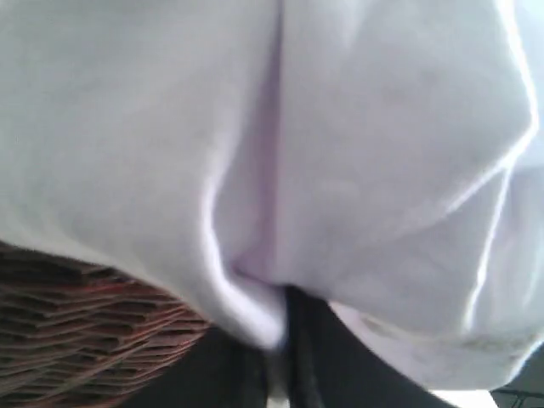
Input: Please identify which of the spot at pixel [348, 360] and the spot at pixel [308, 303] is nearest the camera.
Output: the spot at pixel [348, 360]
Input: From the viewpoint of this shot, is the spot at pixel [350, 366] under 0.038 metres away? Reply YES or NO.
Output: NO
Input: From this vantage point, how far off is the spot at pixel [337, 377]?
Output: about 0.065 metres
Input: Estimate the distance between the camera and the spot at pixel [252, 386].
Output: about 0.066 metres
Input: Estimate depth: the spot at pixel [294, 305].
Output: about 0.092 metres
Input: Is the spot at pixel [291, 318] less than 0.18 metres away from where the picture was taken? Reply YES or NO.
Output: YES
